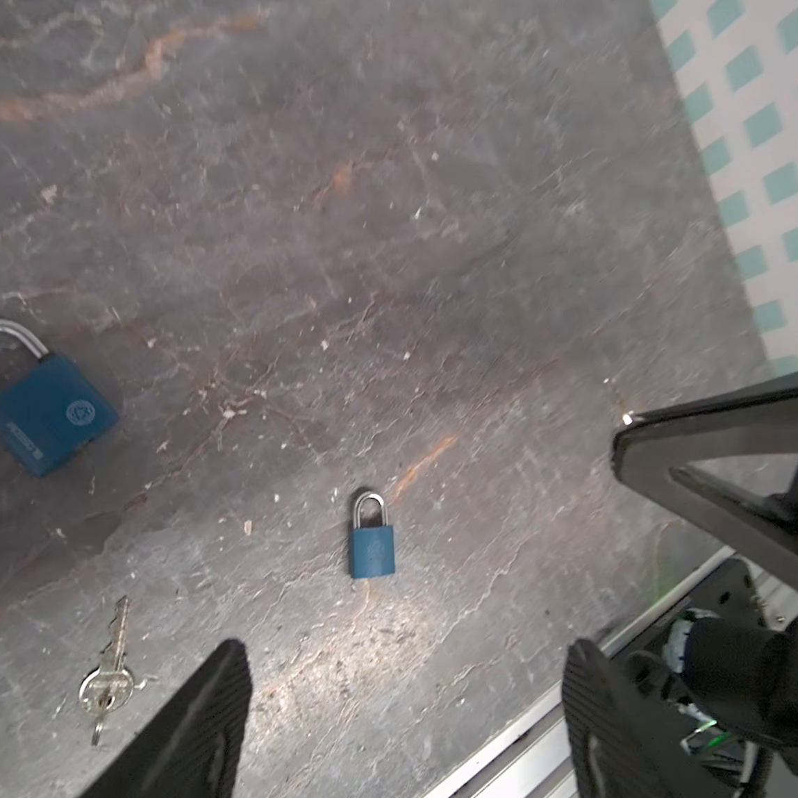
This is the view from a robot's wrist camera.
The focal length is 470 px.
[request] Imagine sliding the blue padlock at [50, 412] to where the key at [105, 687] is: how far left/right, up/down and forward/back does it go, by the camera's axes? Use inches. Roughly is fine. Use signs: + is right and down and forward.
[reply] (+1, +4, +0)
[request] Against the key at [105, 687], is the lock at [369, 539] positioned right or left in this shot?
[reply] right
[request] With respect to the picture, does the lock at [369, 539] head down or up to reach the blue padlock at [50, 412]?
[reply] up
